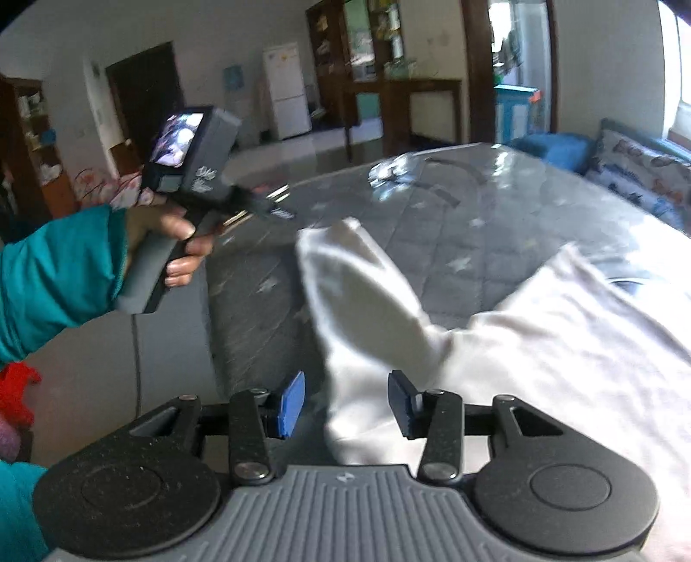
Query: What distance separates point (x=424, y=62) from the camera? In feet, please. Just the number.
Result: 7.6
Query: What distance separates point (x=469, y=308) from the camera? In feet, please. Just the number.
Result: 0.8
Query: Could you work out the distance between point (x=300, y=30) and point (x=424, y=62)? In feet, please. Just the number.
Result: 7.5
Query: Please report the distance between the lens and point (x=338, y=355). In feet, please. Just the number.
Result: 0.7
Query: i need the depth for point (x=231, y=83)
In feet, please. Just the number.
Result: 11.1
